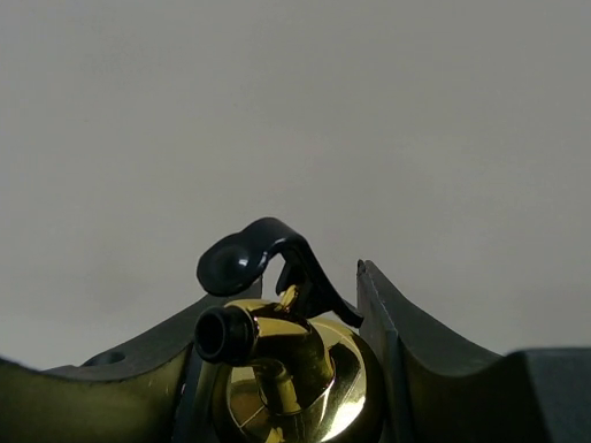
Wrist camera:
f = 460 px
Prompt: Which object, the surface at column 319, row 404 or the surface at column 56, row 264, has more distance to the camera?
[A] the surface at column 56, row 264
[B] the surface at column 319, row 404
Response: A

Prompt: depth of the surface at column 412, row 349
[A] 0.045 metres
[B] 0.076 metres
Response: B

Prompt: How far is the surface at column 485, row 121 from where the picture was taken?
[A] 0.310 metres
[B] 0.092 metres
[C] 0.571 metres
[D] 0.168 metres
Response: A

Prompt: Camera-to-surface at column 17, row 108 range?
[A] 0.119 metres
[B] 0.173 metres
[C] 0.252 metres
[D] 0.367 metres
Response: D

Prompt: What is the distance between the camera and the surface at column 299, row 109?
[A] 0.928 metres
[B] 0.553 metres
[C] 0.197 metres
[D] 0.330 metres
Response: D

